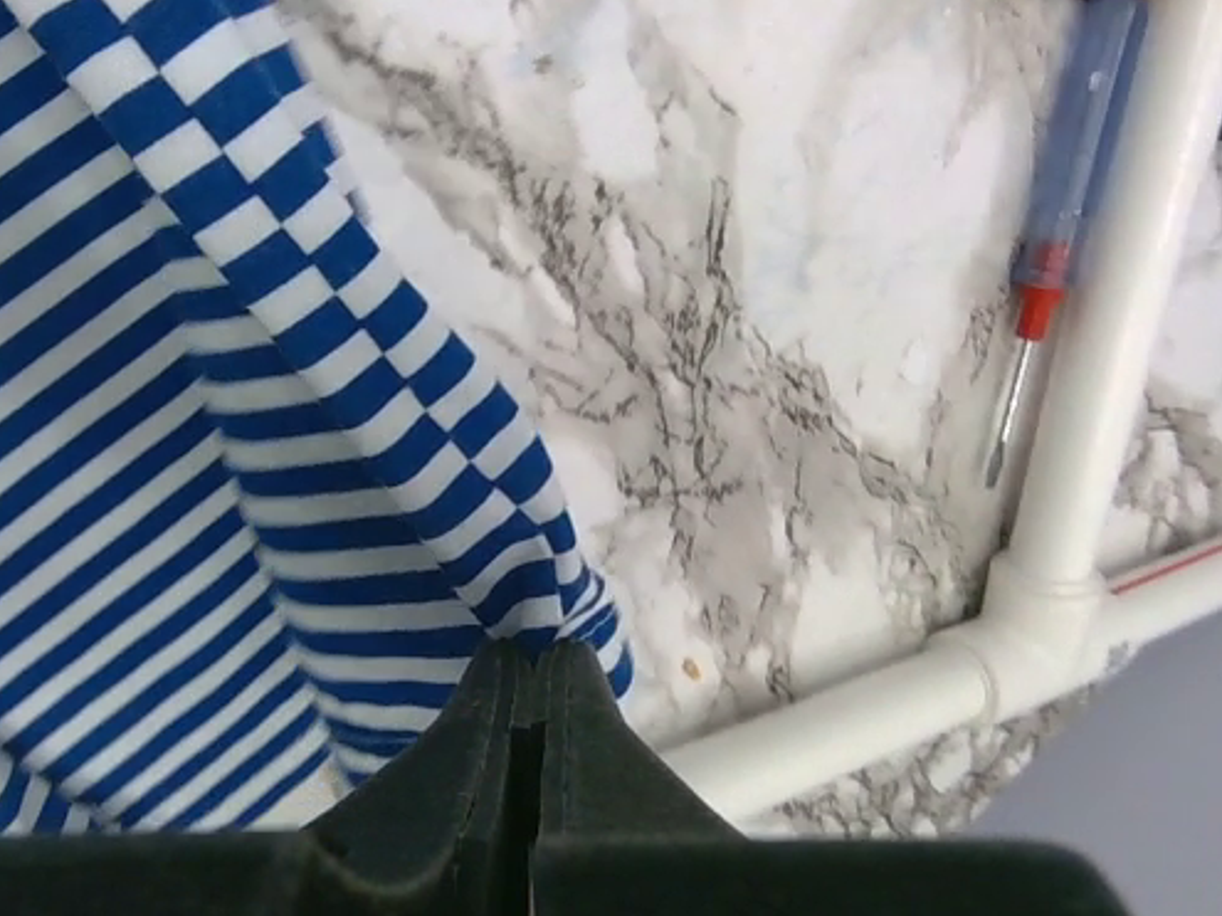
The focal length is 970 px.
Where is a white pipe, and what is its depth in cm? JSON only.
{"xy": [1198, 25], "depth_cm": 22.8}
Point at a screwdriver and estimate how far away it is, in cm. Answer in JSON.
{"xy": [1104, 50], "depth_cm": 23.6}
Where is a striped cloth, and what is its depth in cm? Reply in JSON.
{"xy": [166, 514], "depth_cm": 17.3}
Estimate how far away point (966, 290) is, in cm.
26.1
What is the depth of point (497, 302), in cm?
19.8
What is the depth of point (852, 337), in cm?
24.9
